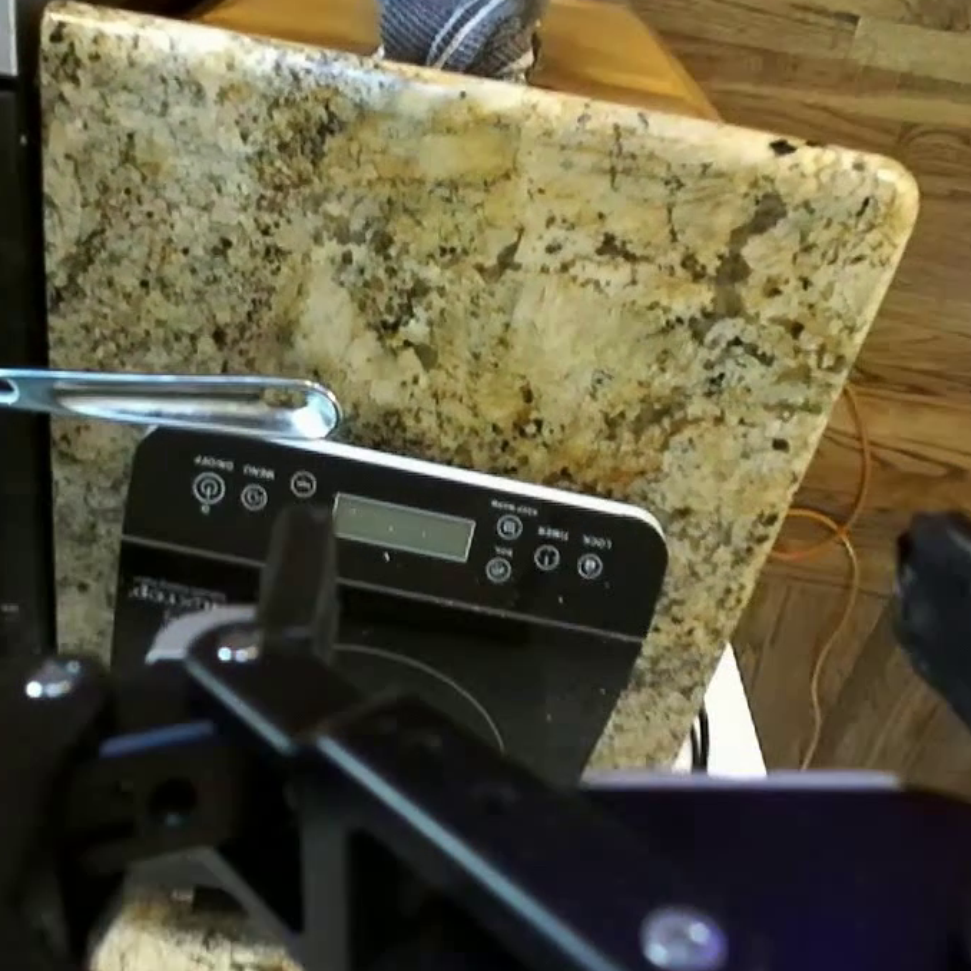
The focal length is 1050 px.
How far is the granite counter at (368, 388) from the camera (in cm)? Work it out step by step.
Physical size ≈ 42.3 cm
Edges: (49, 327), (805, 472)
Size in pixels = √((805 − 49)² + (472 − 327)²) = 770 px
Depth = focal length × physical size ÷ size in pixels = 1050 × 42.3 ÷ 770 = 57.7 cm
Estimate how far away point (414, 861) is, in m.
0.084
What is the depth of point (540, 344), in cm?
55.6
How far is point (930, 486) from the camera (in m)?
1.706
